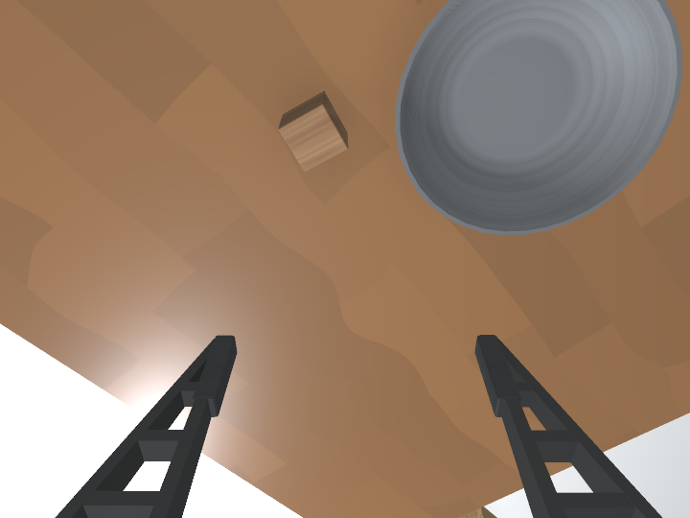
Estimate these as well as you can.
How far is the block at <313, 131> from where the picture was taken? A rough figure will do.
It's 32cm away.
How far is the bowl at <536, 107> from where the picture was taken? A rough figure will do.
It's 34cm away.
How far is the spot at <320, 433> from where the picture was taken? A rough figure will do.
It's 52cm away.
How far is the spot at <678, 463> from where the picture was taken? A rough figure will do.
It's 173cm away.
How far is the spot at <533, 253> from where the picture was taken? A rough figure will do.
It's 41cm away.
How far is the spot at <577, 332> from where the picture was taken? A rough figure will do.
It's 45cm away.
